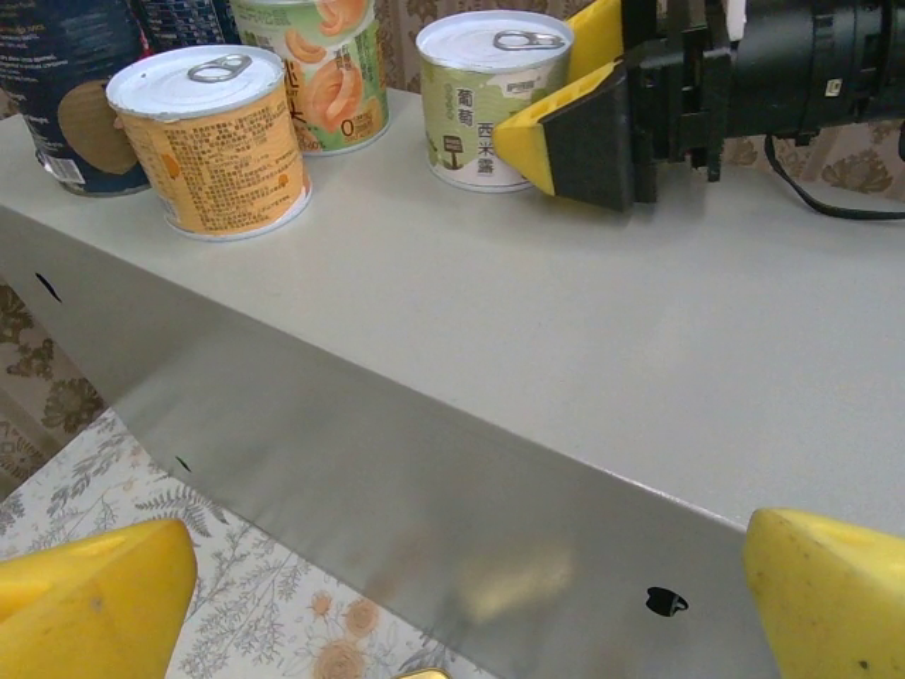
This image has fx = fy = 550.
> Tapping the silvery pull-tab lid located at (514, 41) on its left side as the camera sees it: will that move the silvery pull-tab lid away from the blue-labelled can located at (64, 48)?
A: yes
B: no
A
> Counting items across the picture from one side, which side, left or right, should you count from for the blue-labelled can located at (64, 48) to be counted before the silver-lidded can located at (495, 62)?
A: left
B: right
A
